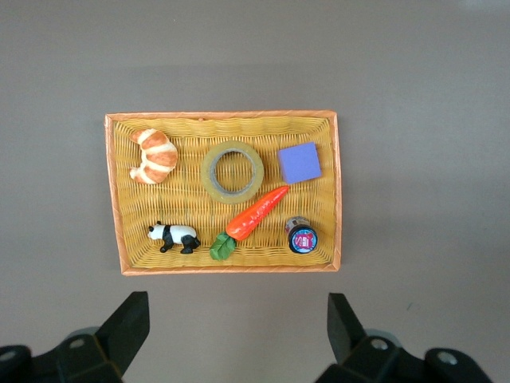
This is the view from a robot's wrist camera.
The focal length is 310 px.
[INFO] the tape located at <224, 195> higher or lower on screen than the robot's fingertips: higher
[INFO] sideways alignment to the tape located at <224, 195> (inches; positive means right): -1.9
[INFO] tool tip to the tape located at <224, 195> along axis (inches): 15.2
